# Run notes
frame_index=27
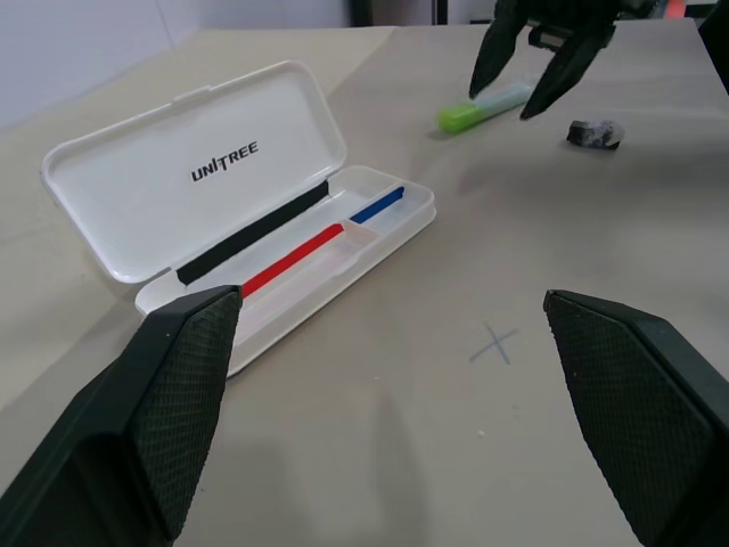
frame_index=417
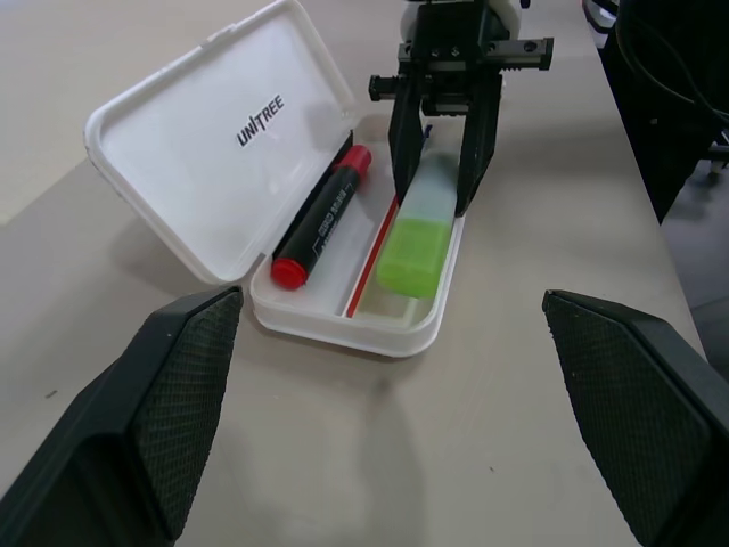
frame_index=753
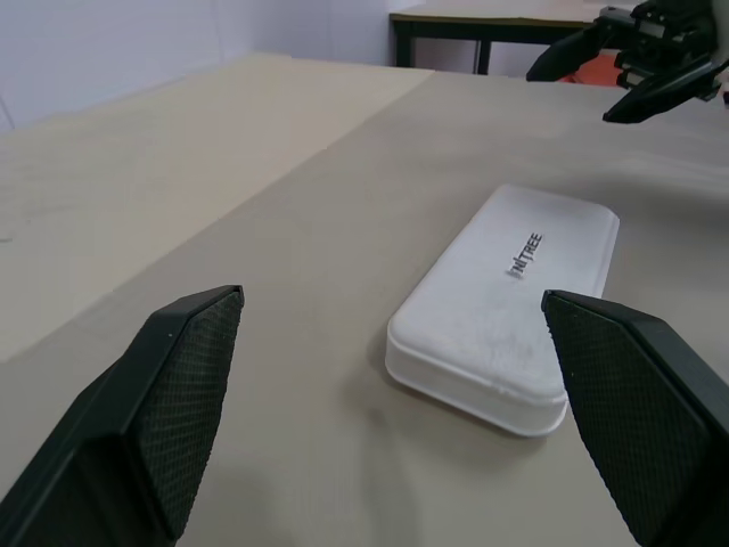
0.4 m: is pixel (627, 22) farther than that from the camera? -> No
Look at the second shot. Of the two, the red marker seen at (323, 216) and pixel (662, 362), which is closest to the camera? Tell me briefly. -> Pixel (662, 362), I think.
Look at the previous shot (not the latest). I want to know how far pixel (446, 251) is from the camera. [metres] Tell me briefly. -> Looks like 0.196 m.
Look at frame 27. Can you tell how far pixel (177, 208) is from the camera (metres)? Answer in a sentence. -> Its depth is about 0.267 m.
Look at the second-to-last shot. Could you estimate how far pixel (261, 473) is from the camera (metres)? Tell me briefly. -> About 0.157 m.
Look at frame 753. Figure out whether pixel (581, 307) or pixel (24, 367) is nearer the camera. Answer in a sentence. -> Pixel (581, 307) is closer to the camera.
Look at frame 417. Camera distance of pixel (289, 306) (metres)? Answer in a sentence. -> Pixel (289, 306) sits about 0.187 m away.
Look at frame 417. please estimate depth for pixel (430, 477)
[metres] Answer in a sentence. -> I'd say 0.154 m.
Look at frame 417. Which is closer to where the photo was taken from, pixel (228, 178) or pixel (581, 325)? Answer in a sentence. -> Pixel (581, 325) is closer to the camera.
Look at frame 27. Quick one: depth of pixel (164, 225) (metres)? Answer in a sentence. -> The depth is 0.264 m.
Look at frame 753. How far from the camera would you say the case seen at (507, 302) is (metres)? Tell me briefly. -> 0.214 m.
